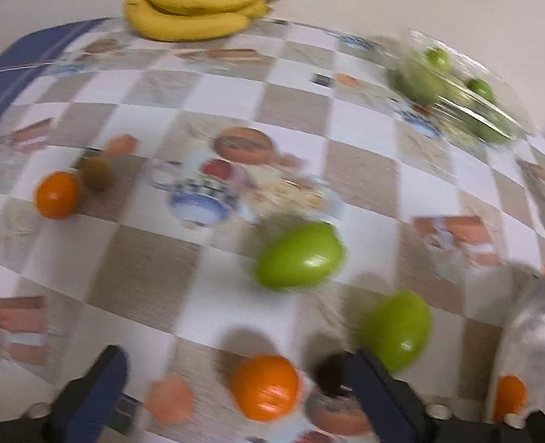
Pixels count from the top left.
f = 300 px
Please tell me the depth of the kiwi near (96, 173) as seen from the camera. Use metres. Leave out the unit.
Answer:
0.197
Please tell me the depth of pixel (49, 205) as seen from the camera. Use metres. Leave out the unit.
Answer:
0.174
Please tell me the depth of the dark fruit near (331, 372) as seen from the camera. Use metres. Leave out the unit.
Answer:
0.148
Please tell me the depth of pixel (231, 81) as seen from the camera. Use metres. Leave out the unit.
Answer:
0.286
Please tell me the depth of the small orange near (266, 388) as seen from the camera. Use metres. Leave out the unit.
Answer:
0.130
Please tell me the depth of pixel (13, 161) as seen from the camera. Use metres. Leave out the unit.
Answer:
0.219
